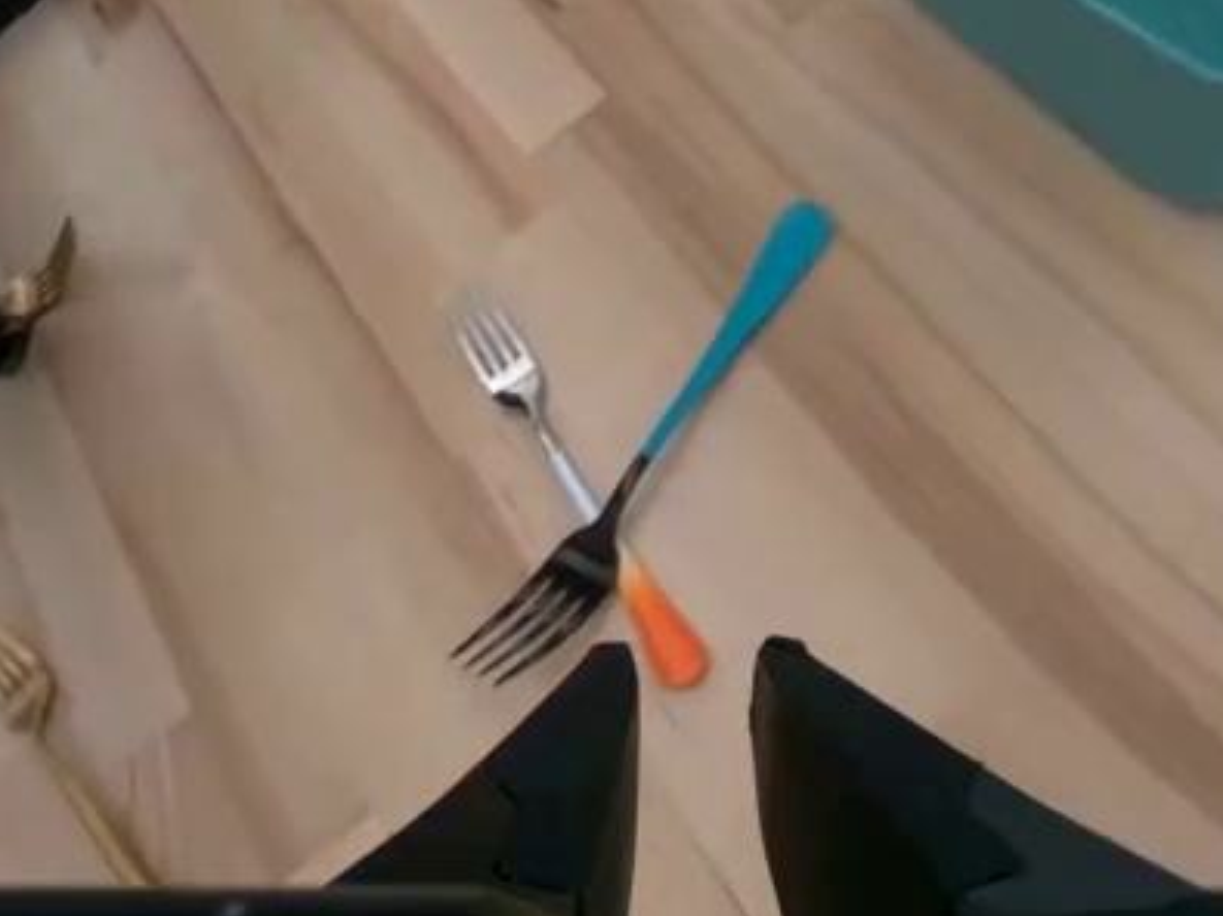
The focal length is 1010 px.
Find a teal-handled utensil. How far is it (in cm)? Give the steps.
Location: (558, 598)
Opposite edges: (494, 672), (832, 221)
Apparent span = √((832 − 494)² + (672 − 221)²) = 564 px
Physical span ≈ 19.9 cm
Distance from the camera = focal length × physical span / apparent span = 1010 × 19.9 / 564 = 35.6 cm
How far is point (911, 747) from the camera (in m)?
0.081
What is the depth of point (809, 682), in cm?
9.6
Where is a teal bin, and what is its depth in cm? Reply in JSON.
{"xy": [1162, 82], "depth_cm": 26.3}
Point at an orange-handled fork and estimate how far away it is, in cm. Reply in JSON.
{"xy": [487, 335], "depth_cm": 38.9}
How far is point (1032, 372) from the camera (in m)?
0.321
